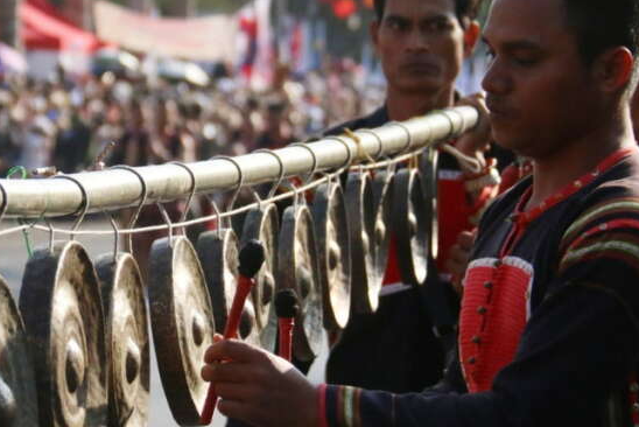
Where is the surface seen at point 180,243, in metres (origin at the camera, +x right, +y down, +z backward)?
(-0.24, 0.05, -6.85)

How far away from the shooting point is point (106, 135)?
182 ft

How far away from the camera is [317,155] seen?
8329 mm

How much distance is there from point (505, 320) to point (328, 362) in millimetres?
3990

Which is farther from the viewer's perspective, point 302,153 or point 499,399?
point 302,153

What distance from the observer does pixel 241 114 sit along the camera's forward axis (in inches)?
2392

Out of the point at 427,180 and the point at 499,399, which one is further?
the point at 427,180

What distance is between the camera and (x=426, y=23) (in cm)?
998

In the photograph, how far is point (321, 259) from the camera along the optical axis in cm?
844

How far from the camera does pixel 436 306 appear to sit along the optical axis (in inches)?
383

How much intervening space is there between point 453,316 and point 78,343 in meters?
3.69

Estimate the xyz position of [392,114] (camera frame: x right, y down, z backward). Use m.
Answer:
(0.19, -0.25, -10.03)

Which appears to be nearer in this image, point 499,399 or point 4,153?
point 499,399

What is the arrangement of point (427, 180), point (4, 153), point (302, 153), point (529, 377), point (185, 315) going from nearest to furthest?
point (529, 377) < point (185, 315) < point (302, 153) < point (427, 180) < point (4, 153)

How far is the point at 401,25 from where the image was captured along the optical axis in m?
10.0

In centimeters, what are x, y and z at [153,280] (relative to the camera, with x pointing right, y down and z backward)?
(-29, 12, -673)

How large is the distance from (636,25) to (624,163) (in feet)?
0.68

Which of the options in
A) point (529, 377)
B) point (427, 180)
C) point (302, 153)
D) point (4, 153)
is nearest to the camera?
point (529, 377)

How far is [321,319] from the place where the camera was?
338 inches

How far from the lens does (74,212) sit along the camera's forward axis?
250 inches

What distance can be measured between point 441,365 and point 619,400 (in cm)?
429

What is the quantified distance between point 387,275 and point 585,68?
425 centimetres

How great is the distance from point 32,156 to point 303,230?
47.7 metres
